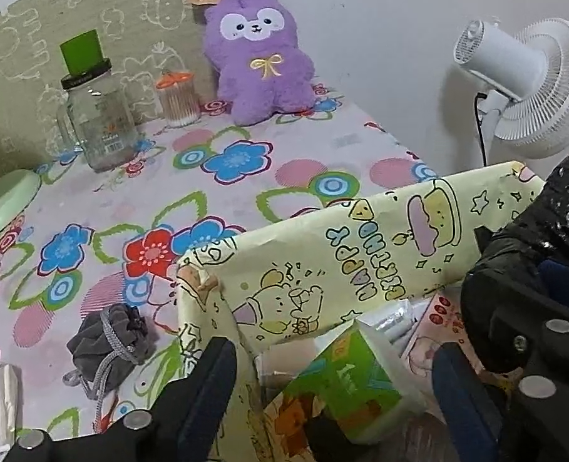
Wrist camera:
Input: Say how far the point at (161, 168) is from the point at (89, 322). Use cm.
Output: Straight line: 25.9 centimeters.
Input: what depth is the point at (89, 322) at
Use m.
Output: It's about 0.243 meters away.
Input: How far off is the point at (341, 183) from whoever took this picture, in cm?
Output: The depth is 36.7 centimeters.
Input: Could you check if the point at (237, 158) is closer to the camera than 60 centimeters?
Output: Yes
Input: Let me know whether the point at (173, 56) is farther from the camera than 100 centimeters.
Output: No
